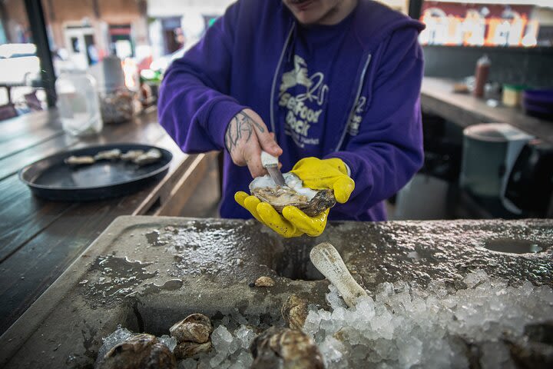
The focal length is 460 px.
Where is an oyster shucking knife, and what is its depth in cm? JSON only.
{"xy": [273, 167], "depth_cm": 78.6}
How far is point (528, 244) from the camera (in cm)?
78.4
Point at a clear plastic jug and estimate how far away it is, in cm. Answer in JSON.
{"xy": [78, 104], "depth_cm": 156.0}
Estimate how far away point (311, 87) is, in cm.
99.7
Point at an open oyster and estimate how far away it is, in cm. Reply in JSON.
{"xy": [292, 194], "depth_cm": 75.4}
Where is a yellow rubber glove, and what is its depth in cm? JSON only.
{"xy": [293, 213], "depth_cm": 67.7}
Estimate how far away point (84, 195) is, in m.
0.974
